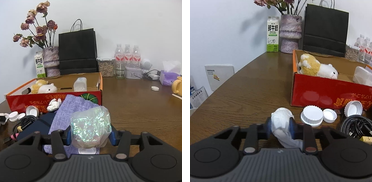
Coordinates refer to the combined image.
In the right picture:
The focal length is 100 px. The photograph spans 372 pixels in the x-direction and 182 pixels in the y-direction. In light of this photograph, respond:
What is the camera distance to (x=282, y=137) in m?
0.12

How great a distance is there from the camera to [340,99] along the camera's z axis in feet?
0.60

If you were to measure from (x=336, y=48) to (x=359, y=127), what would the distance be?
1.740 feet

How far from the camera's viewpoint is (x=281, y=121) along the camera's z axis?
0.13 m

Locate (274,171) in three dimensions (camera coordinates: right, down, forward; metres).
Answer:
(-0.003, 0.040, 0.041)

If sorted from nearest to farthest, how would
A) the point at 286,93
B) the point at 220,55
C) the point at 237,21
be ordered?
1. the point at 286,93
2. the point at 237,21
3. the point at 220,55

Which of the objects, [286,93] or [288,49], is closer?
[286,93]

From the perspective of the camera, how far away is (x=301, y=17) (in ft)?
1.64

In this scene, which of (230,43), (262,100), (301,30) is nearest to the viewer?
(262,100)

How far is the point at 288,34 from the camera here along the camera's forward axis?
0.53m

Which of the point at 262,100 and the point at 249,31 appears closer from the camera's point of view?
the point at 262,100

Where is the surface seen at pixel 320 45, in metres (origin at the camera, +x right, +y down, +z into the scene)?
(0.231, -0.263, 0.537)

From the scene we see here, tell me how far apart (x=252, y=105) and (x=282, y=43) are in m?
0.51

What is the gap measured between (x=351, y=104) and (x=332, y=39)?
0.49 metres

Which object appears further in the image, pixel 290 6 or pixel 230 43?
pixel 230 43

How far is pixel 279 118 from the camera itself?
0.433 feet

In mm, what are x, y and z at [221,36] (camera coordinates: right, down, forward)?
(-527, -488, 724)

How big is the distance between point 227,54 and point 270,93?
797mm

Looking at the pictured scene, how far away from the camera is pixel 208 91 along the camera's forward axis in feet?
3.72

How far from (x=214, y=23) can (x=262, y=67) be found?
2.588ft

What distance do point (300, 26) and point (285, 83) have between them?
1.428ft

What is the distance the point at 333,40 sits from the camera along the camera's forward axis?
19.62 inches

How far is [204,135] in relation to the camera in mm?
134
